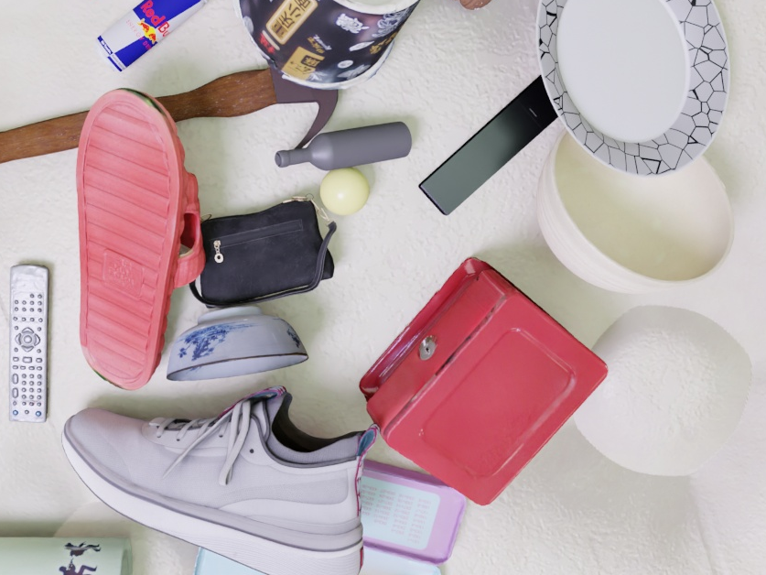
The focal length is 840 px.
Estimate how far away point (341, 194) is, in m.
0.662
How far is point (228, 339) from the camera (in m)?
0.647
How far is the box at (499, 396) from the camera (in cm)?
67.0
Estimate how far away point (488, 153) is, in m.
0.684
